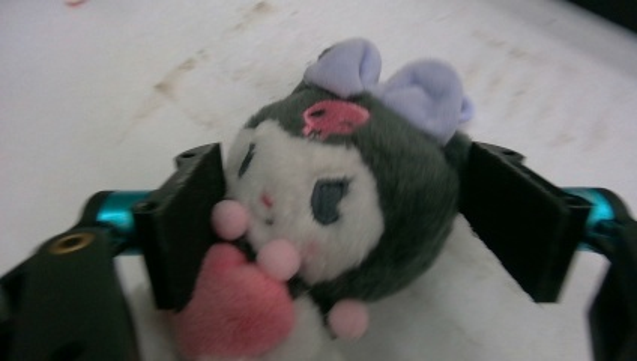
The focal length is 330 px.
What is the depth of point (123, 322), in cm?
4.8
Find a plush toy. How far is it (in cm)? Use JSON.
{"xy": [331, 181], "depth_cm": 8.7}
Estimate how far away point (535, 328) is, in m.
0.11
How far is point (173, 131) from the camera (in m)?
0.15
